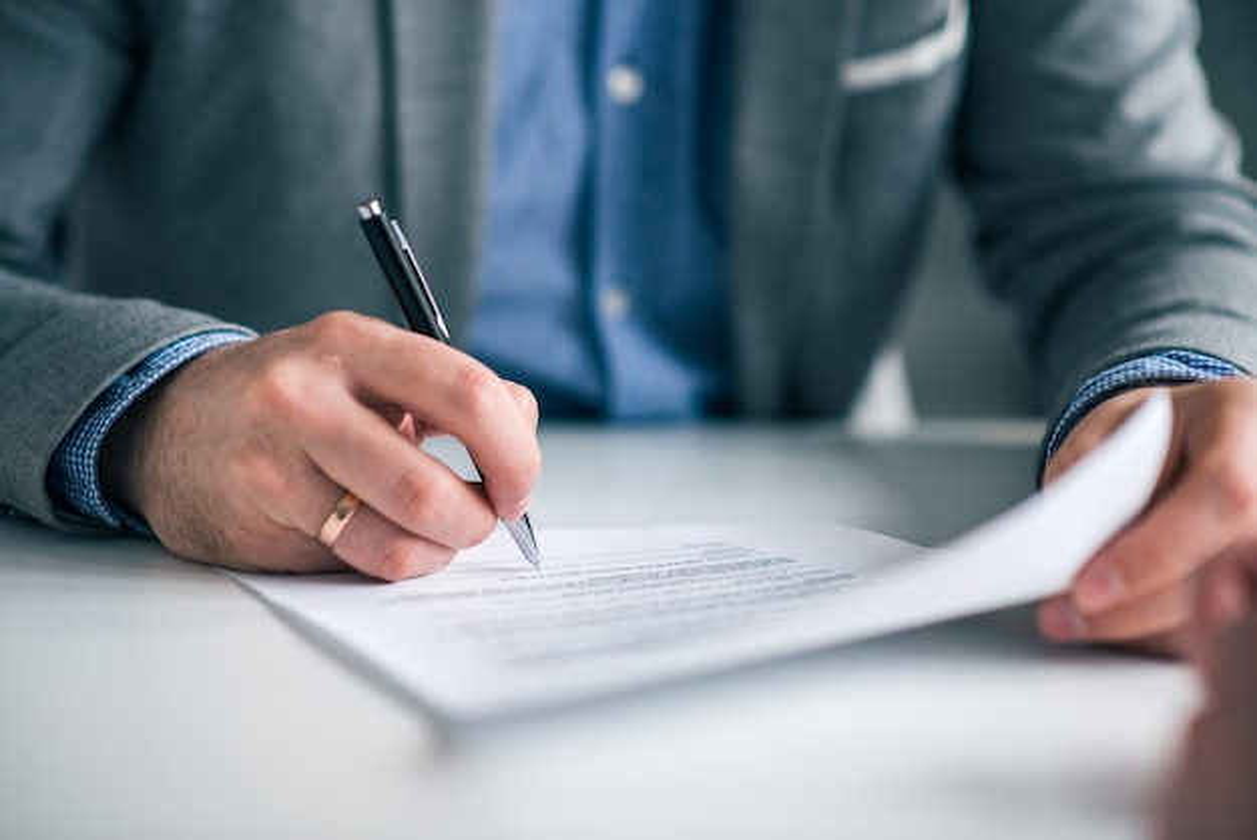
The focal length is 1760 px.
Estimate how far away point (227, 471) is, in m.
0.516
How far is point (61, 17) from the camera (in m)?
0.725
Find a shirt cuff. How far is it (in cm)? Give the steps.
Location: (1137, 378)
Endpoints: (1049, 439), (1227, 362)
Size in pixels = √((1227 - 1049)² + (439 - 362)²) = 194 px
Actual size ≈ 6.3 cm
Depth = focal length · actual size / size in pixels = 1760 · 6.3 / 194 = 57.2 cm
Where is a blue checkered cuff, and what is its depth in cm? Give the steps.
Location: (101, 421)
Endpoints: (65, 501), (213, 330)
Size in pixels = √((213 - 65)² + (501 - 330)²) = 226 px
Actual size ≈ 7.2 cm
Depth = focal length · actual size / size in pixels = 1760 · 7.2 / 226 = 56.1 cm
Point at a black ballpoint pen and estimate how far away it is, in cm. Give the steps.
Location: (422, 312)
Endpoints: (370, 203), (539, 565)
Size in pixels = √((539 - 370)² + (565 - 203)²) = 400 px
Actual size ≈ 12.2 cm
Depth = focal length · actual size / size in pixels = 1760 · 12.2 / 400 = 53.7 cm
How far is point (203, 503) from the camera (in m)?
0.528
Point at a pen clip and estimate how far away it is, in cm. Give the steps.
Location: (422, 280)
Endpoints: (392, 220), (448, 340)
Size in pixels = √((448 - 392)² + (340 - 220)²) = 132 px
Actual size ≈ 4.2 cm
Depth = focal length · actual size / size in pixels = 1760 · 4.2 / 132 = 56.0 cm
